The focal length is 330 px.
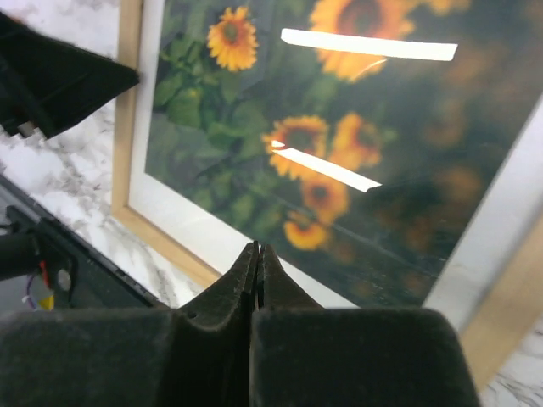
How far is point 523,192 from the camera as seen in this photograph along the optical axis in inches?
6.06

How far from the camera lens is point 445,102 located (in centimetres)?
16.3

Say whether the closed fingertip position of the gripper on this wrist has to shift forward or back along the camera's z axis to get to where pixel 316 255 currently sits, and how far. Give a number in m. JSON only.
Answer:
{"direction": "forward", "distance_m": 0.079}

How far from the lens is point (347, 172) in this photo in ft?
0.659

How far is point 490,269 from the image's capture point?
0.170 m

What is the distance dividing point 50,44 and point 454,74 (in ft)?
0.803

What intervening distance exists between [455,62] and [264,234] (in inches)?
6.30

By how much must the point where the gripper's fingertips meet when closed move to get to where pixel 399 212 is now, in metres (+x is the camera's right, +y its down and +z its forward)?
(0.077, -0.016, 0.039)

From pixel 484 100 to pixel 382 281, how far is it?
113 millimetres

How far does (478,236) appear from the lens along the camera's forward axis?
169 millimetres

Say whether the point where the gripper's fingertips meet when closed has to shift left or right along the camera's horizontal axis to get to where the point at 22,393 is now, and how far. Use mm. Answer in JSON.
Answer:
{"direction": "left", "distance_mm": 17}

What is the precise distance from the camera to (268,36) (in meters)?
0.210

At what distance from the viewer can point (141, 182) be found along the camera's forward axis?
32.9cm

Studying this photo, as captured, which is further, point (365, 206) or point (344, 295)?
point (344, 295)

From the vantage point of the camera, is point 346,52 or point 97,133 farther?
point 97,133

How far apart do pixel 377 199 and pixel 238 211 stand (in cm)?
10.9

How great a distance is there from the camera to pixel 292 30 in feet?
0.656

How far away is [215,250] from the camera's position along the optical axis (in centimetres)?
28.8

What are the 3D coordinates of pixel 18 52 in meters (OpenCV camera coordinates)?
(-0.162, -0.098, 0.208)

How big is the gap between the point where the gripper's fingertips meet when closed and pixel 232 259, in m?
0.136

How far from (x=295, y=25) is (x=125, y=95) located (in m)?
0.177

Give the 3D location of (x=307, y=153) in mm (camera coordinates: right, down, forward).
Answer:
(21, -33, 213)

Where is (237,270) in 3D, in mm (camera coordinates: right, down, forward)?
(-12, 21, 107)

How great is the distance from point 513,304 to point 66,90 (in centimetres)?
30.7

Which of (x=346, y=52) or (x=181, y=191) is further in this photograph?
(x=181, y=191)

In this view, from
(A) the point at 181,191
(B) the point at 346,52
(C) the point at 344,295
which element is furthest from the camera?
(A) the point at 181,191

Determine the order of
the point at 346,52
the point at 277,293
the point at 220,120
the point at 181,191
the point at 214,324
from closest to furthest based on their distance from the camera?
the point at 214,324, the point at 277,293, the point at 346,52, the point at 220,120, the point at 181,191
